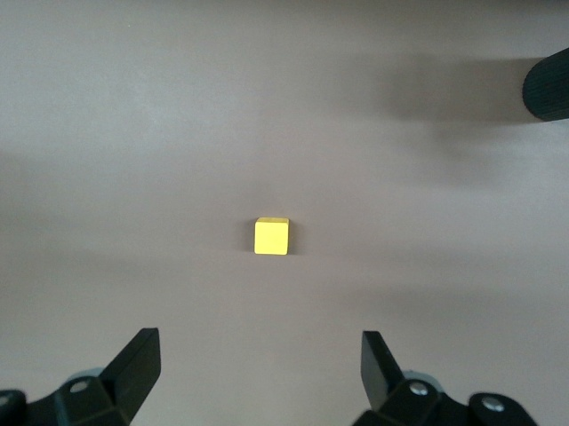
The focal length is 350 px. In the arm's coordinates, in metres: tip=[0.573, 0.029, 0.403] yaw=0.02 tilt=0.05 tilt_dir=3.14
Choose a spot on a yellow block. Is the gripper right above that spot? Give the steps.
Yellow block: pixel (271, 237)
Where the gripper would land: (288, 227)
Gap right in the picture ~ -0.025 m
Gap up in the picture ~ -0.015 m
Picture right, in the arm's axes = (cos(yaw), sin(yaw)) = (cos(0.02), sin(0.02)) = (1.000, 0.020)
Picture up, in the arm's axes = (-sin(yaw), cos(yaw)) = (-0.020, 1.000)
Move = gap right * picture right + gap up * picture up = -0.025 * (1.000, 0.020) + (-0.015) * (-0.020, 1.000) = (-0.025, -0.015) m
New position = tip + move = (0.573, 0.029) + (-0.025, -0.015) = (0.548, 0.014) m
Distance to move = sqrt((-0.025)**2 + (-0.015)**2) = 0.029 m
Lined up (within 0.02 m)? 0.029 >= 0.02, so no
